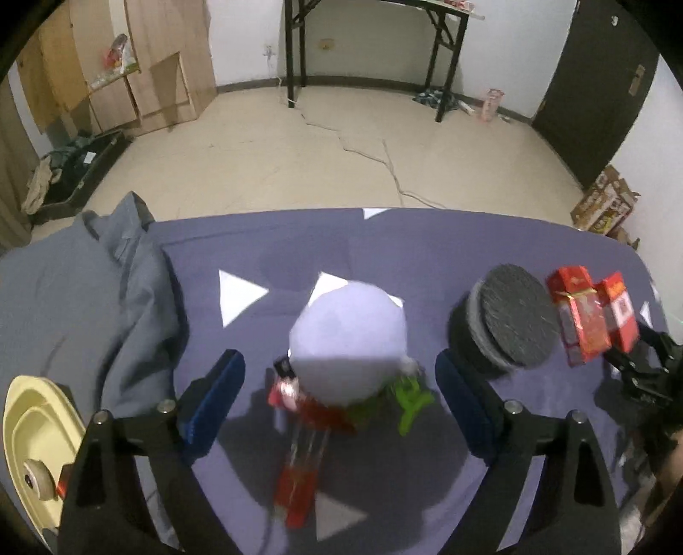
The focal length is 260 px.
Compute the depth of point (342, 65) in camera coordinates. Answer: 1122 mm
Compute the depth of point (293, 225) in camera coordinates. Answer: 197 mm
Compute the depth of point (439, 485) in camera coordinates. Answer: 133 mm
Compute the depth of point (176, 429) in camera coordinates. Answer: 63 mm
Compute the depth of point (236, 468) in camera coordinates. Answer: 132 mm
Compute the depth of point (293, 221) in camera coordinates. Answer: 199 mm
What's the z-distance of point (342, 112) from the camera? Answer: 1062 mm
